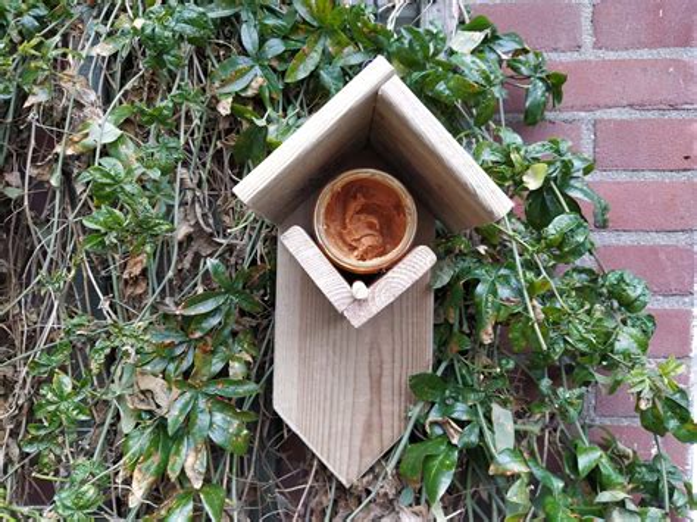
Longest side of the wooden birdhouse near [360, 261] — how long? Roughly is fine. Spell it out.

Three hundred forty-eight millimetres

how wide the wooden birdhouse near [360, 261] is? Roughly is fine. Spell it out.

One hundred ninety-four millimetres

the wooden plank near [347, 358] broader than 200 millimetres

No

Quick one: depth of the brick near [644, 443]? Roughly is fine. Spell it out.

One thousand sixty-seven millimetres

